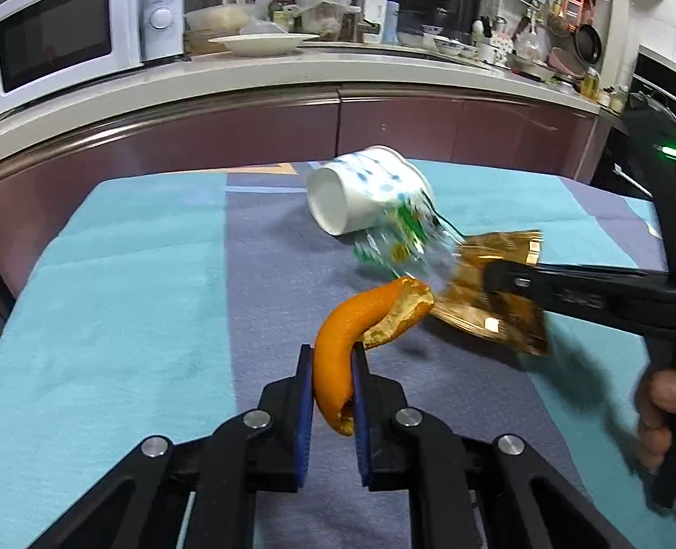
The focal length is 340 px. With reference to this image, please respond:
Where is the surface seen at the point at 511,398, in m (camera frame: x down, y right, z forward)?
(0.072, 0.101, 0.167)

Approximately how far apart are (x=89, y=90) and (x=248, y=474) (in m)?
0.64

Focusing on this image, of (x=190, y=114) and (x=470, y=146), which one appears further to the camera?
(x=470, y=146)

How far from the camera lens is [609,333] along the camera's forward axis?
204 millimetres

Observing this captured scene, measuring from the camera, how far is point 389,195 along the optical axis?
24.3cm

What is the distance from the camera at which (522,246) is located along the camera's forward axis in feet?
0.65

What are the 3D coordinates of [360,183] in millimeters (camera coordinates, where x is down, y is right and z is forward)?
(-66, 16, 238)

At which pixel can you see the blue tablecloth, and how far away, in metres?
(109,298), 0.193 metres

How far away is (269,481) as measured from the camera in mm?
64

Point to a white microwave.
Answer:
[75,36]

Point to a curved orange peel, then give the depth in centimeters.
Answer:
(345, 334), 11.8 centimeters

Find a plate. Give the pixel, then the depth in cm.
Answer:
(263, 44), 50.9 cm

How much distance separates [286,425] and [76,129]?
532 mm

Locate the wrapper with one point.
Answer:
(489,298)

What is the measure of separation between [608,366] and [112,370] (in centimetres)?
33.0

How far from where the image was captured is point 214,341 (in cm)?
18.0

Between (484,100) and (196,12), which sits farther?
(484,100)

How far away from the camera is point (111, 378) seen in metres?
0.15

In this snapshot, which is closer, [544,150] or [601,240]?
[601,240]

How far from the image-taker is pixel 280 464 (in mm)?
66

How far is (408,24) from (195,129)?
42.28 inches

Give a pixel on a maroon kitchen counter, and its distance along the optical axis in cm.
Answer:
(271,124), 52.1 cm

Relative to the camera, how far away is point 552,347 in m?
0.19
